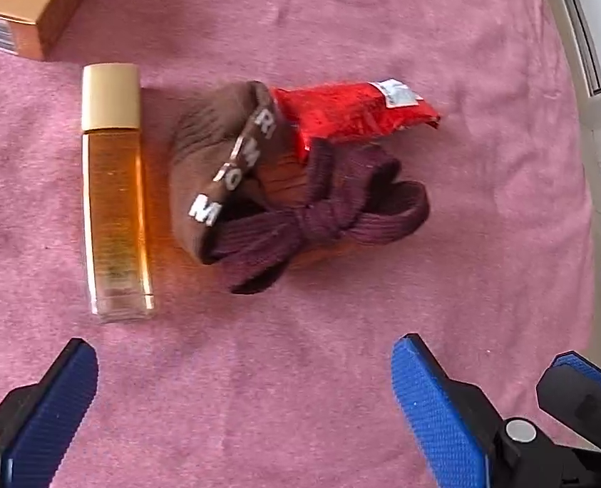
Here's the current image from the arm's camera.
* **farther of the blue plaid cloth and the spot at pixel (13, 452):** Blue plaid cloth not found.
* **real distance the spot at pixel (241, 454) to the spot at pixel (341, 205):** 5.5 in.
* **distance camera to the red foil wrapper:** 8.8 in.
